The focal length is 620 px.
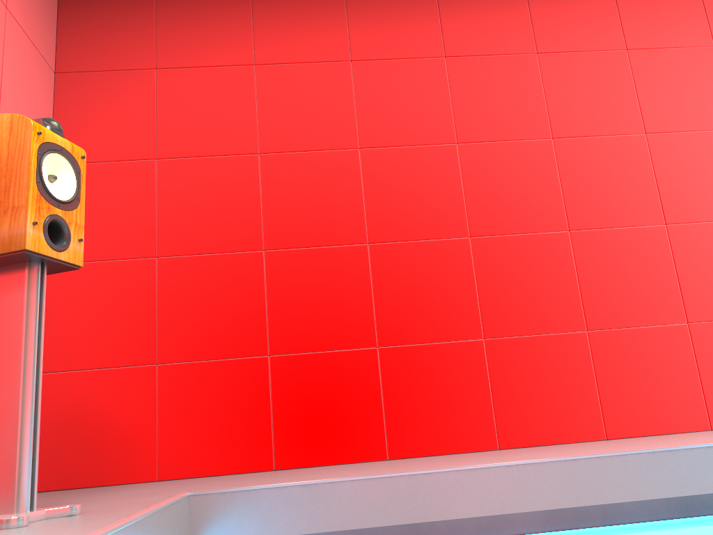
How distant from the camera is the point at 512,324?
291 centimetres

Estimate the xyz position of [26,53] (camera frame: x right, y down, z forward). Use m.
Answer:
(-1.49, -0.97, 2.79)

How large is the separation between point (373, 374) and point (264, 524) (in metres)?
1.04

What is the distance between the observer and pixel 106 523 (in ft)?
4.26

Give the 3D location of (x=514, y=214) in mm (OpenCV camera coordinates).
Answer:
(781, -264, 3059)

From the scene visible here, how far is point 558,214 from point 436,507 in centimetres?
170

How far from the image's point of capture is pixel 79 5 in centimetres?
321

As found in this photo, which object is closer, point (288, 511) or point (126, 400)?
point (288, 511)

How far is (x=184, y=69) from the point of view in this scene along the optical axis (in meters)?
3.16

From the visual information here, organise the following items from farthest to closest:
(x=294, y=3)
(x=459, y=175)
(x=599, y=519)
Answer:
(x=294, y=3)
(x=459, y=175)
(x=599, y=519)

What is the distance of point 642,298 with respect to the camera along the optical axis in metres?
2.99

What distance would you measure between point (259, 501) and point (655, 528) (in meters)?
1.29

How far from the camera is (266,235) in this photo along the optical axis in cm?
295

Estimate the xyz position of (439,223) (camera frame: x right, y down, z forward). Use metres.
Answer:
(0.40, -0.21, 3.02)

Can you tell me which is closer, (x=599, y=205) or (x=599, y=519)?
(x=599, y=519)

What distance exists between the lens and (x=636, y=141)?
3201mm

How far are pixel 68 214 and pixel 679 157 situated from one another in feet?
9.56

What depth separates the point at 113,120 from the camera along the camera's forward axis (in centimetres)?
306

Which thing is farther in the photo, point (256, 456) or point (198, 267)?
point (198, 267)

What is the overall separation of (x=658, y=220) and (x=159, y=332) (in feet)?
8.15

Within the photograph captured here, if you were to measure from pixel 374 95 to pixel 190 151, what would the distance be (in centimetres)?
98

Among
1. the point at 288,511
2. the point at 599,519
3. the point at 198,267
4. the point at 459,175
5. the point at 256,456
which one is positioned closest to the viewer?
the point at 288,511

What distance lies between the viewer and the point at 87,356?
2.76 m
